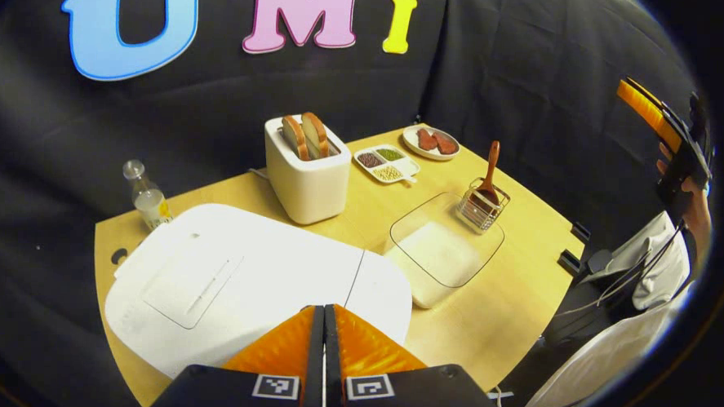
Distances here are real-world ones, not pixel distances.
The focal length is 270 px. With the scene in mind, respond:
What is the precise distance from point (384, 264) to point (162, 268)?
0.203m

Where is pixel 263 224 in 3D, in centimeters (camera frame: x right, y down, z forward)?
(-9.7, 2.5, 24.4)

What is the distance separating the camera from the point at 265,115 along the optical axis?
0.604m

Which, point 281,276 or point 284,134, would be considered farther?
point 284,134

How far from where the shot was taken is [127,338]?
0.110 metres

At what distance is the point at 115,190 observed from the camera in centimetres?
41.1

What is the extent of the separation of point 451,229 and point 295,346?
1.732ft

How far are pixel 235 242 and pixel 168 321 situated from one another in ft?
0.347

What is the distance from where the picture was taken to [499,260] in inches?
20.97

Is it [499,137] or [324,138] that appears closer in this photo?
[324,138]

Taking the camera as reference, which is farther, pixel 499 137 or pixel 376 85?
pixel 499 137

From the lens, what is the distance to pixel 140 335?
11.8 cm

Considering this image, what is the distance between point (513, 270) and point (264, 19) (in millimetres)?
858

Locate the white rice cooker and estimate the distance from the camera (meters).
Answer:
[253, 283], 0.190 meters

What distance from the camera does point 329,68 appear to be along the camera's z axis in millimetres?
615

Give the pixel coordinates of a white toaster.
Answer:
(306, 176)

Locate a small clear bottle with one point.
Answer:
[146, 193]

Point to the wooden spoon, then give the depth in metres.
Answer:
[493, 157], 0.544 metres

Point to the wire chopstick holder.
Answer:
[481, 205]

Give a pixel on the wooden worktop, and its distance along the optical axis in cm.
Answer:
(498, 315), 42.3 cm

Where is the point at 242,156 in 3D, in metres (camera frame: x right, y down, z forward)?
(-0.318, -0.144, 0.637)

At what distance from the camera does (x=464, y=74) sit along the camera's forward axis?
2.819ft

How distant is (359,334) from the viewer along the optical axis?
11.3 cm
